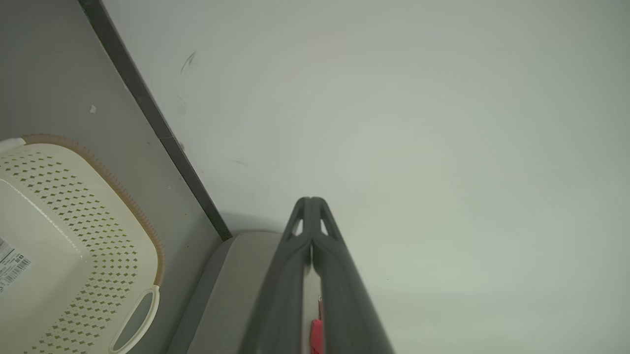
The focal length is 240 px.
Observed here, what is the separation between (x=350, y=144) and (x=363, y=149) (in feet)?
0.10

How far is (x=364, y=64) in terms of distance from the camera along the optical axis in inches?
15.10

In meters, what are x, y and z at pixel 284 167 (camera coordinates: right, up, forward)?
(-0.063, 0.004, 0.515)

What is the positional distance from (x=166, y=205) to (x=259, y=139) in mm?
251

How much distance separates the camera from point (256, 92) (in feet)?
1.44

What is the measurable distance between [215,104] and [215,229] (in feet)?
1.20

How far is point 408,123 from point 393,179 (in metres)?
0.12

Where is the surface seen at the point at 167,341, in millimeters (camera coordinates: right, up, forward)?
(-302, -357, 482)

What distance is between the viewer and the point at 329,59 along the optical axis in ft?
1.28

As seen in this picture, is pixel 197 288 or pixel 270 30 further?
pixel 197 288

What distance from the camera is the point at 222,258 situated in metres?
0.61

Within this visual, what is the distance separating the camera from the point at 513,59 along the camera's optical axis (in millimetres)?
350

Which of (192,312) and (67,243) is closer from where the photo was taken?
(67,243)

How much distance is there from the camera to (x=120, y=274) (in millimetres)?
361

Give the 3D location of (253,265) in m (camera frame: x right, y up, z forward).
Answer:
(-0.149, -0.238, 0.596)

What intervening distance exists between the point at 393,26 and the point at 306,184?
0.33 m

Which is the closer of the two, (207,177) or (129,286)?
(129,286)

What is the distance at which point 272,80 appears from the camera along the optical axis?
422 millimetres

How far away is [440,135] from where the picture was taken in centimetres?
42.8

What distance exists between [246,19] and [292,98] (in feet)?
0.47

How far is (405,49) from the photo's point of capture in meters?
0.36
